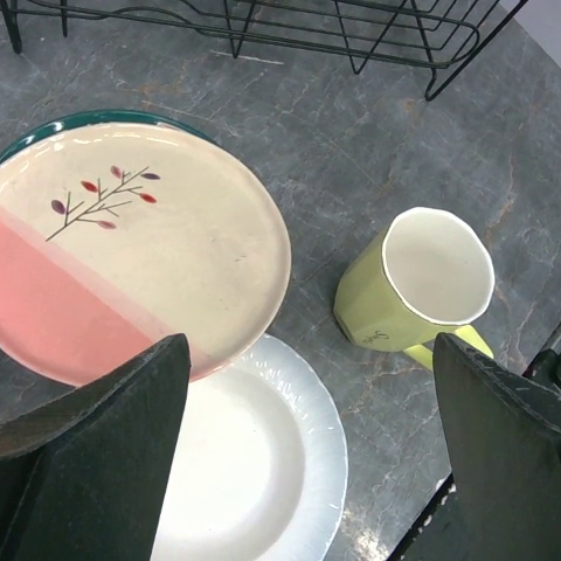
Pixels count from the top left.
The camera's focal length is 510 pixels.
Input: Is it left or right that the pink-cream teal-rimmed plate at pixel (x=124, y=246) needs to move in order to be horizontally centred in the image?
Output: Right
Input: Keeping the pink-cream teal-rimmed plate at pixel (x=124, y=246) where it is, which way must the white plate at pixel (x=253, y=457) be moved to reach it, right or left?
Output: Left
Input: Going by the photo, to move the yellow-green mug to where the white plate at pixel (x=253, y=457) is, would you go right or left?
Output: Left
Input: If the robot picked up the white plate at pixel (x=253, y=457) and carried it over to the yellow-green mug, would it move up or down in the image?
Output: Up
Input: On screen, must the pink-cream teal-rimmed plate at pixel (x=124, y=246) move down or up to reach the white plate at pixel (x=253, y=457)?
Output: Down
